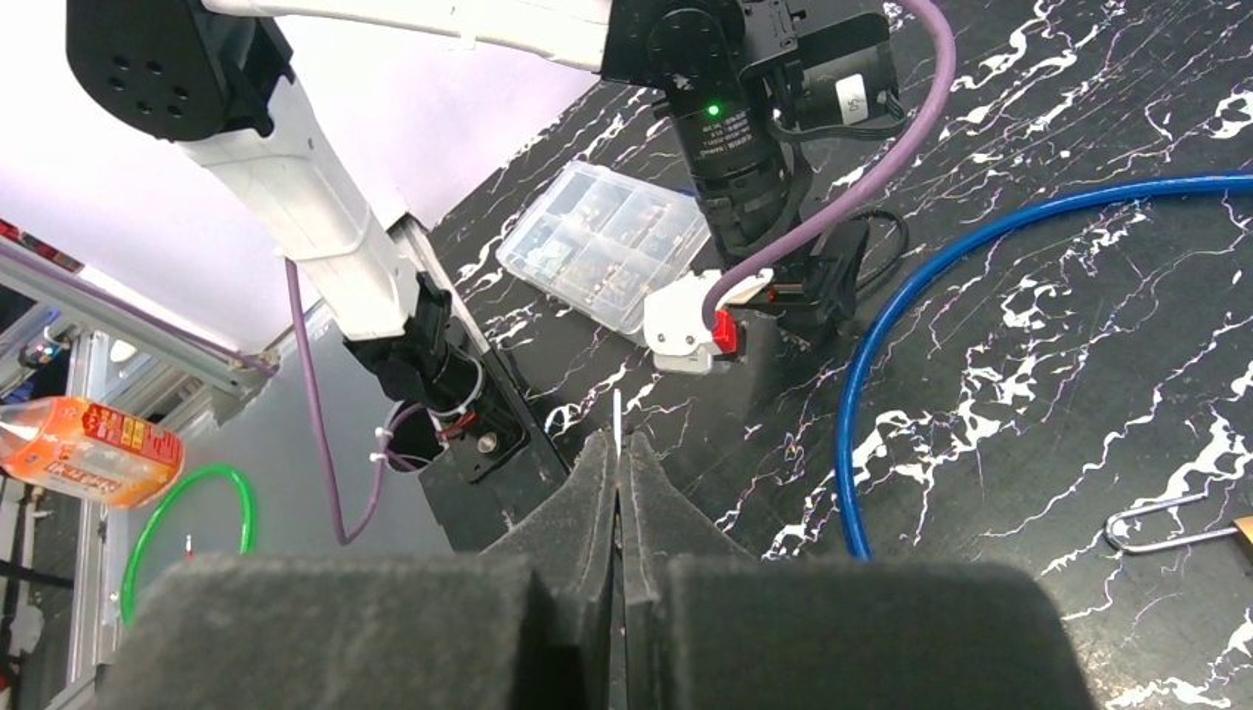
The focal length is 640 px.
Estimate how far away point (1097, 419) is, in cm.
38.2
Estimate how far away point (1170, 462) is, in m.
0.356
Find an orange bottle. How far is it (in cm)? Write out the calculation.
Position in the image: (80, 450)
Edges: (75, 496), (100, 405)
Size in pixels = sqrt((100 - 75)**2 + (496 - 405)**2) = 94 px
Real size ~ 10.5 cm
Depth = focal length * real size / size in pixels = 640 * 10.5 / 94 = 71.5 cm
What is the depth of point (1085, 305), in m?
0.417
